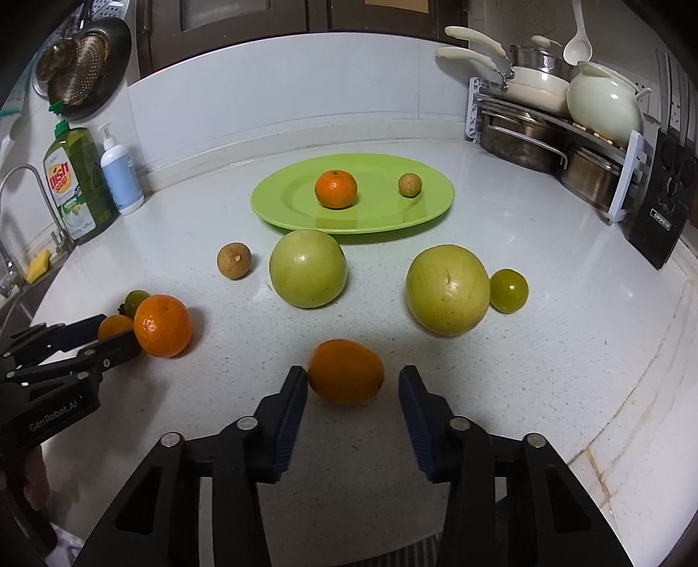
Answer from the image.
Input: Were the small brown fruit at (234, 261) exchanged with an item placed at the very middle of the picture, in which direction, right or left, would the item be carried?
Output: left
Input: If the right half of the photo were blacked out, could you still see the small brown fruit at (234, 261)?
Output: yes
